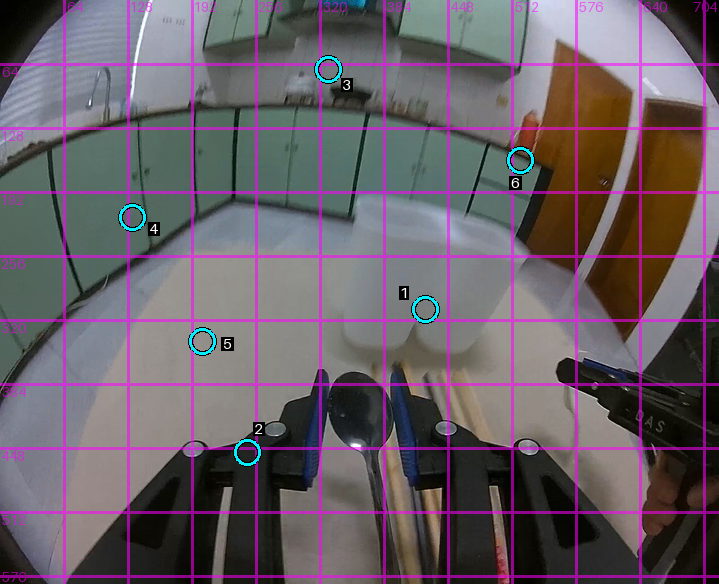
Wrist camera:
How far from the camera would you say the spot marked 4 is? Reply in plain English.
37.6 in or so.

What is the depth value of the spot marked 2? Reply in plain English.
Roughly 2.5 in.

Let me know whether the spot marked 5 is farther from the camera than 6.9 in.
yep

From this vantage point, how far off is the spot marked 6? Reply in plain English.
49.9 in or so.

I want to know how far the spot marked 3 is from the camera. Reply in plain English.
61.5 in, roughly.

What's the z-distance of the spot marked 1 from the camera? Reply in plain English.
That's 9.7 in.

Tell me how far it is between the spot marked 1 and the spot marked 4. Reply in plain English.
About 56.4 in.

